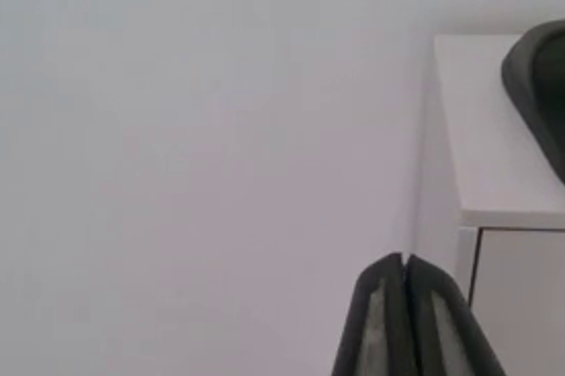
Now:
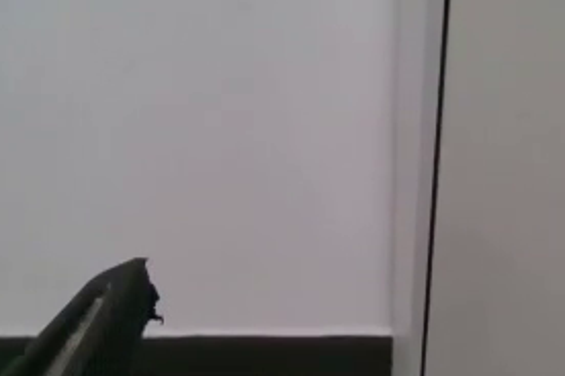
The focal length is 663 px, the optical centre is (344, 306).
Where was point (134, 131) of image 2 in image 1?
out of view
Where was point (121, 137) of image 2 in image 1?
out of view
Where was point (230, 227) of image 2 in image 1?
out of view
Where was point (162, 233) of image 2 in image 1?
out of view
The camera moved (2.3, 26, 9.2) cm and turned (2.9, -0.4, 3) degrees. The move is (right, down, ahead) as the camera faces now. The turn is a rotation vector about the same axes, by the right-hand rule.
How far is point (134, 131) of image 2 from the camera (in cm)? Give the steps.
Same point in image 1: out of view, so can't triangulate
Depth ≈ 55.5 cm
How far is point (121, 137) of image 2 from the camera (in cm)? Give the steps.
Same point in image 1: out of view, so can't triangulate
Depth ≈ 55.9 cm
